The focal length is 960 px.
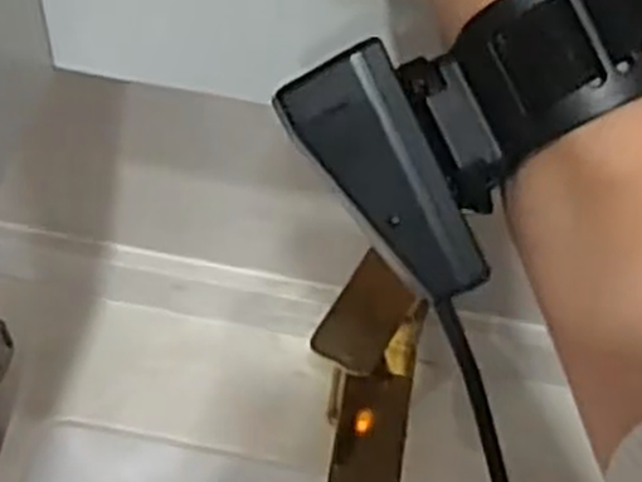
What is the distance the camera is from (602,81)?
22.4 centimetres

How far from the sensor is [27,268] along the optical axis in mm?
685

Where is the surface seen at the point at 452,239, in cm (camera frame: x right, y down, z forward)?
(3.4, 0.0, 25.4)

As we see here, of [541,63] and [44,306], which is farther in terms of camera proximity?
[44,306]

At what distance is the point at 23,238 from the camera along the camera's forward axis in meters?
0.670

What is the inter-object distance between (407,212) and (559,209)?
0.039 meters

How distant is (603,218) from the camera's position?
224mm

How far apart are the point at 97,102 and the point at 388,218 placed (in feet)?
1.220

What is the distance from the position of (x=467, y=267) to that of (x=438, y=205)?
0.018 metres

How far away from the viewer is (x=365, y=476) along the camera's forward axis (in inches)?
21.30

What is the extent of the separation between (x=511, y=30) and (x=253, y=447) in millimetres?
479

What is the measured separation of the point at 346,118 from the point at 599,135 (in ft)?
0.204

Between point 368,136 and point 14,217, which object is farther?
point 14,217

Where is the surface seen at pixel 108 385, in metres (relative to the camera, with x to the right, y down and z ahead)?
(-0.154, 0.105, 0.685)

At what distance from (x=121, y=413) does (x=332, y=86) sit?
1.556 ft

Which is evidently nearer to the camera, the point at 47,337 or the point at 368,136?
the point at 368,136

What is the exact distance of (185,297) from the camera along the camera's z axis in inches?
27.36

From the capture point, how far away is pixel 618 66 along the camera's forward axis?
0.225 meters

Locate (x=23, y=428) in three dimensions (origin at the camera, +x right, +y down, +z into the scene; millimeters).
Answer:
(-207, 130, 651)

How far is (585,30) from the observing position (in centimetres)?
22.5

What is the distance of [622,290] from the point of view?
219 millimetres
